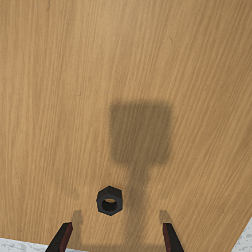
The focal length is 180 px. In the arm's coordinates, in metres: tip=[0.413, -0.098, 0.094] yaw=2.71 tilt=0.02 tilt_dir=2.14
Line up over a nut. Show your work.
Nut: pixel (108, 205)
Spot straight below the gripper: (118, 211)
Gap right in the picture ≈ -0.009 m
Gap up in the picture ≈ -0.001 m
Picture right, in the arm's axes = (cos(yaw), sin(yaw)) = (cos(2.71), sin(2.71)) = (-0.908, 0.418)
Picture up, in the arm's axes = (-sin(yaw), cos(yaw)) = (-0.418, -0.908)
Move = gap right * picture right + gap up * picture up = -0.009 * (-0.908, 0.418) + (-0.001) * (-0.418, -0.908) = (0.009, -0.003) m
New position = tip + move = (0.413, -0.098) + (0.009, -0.003) = (0.422, -0.101) m
Length of the move = sqrt(0.009^2 + (-0.003)^2) = 0.009 m
Lined up before the move (within 0.02 m)? 0.009 < 0.02, so yes
